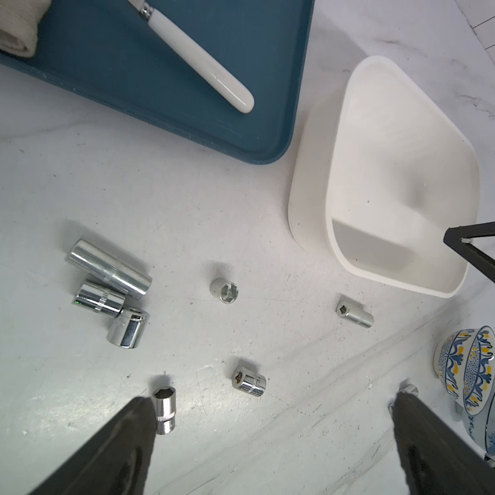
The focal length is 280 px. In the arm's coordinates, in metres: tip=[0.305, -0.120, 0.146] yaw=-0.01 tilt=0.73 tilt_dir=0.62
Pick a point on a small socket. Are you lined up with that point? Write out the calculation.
Small socket: pixel (251, 382)
Spot straight below the gripper: (158, 311)
Offset right in the image ≈ 0.069 m
Offset up in the image ≈ -0.064 m
Image right, in the arm's axes = (cos(yaw), sin(yaw)) = (cos(-0.01), sin(-0.01)) = (1.000, -0.010)
Image up, in the arm's axes = (-sin(yaw), cos(yaw)) = (0.010, 1.000)
Move = offset right × image right + offset up × image up = 0.069 × (1.000, -0.010) + (-0.064) × (0.010, 1.000) = (0.068, -0.065) m
Goal = tip + move = (0.305, -0.120) + (0.068, -0.065) = (0.373, -0.185) m
Length of the move = √(0.068² + (-0.065)²) = 0.094 m
Lined up (within 0.02 m)? 0.094 ≥ 0.02, so no
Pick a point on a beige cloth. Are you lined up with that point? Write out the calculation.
Beige cloth: pixel (1, 23)
Spot straight below the gripper: (158, 311)
Offset right in the image ≈ -0.073 m
Offset up in the image ≈ 0.143 m
Image right, in the arm's axes = (cos(yaw), sin(yaw)) = (cos(-0.01), sin(-0.01)) = (1.000, -0.010)
Image up, in the arm's axes = (-sin(yaw), cos(yaw)) = (0.010, 1.000)
Move = offset right × image right + offset up × image up = -0.073 × (1.000, -0.010) + 0.143 × (0.010, 1.000) = (-0.072, 0.144) m
Goal = tip + move = (0.305, -0.120) + (-0.072, 0.144) = (0.233, 0.024) m
Length of the move = √((-0.072)² + 0.144²) = 0.161 m
Lined up (within 0.02 m)? 0.161 ≥ 0.02, so no
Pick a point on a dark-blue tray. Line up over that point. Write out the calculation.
Dark-blue tray: pixel (102, 55)
Spot straight below the gripper: (158, 311)
Offset right in the image ≈ -0.031 m
Offset up in the image ≈ 0.153 m
Image right, in the arm's axes = (cos(yaw), sin(yaw)) = (cos(-0.01), sin(-0.01)) = (1.000, -0.010)
Image up, in the arm's axes = (-sin(yaw), cos(yaw)) = (0.010, 1.000)
Move = offset right × image right + offset up × image up = -0.031 × (1.000, -0.010) + 0.153 × (0.010, 1.000) = (-0.029, 0.153) m
Goal = tip + move = (0.305, -0.120) + (-0.029, 0.153) = (0.276, 0.033) m
Length of the move = √((-0.029)² + 0.153²) = 0.156 m
Already lined up (within 0.02 m)? 0.156 ≥ 0.02, so no
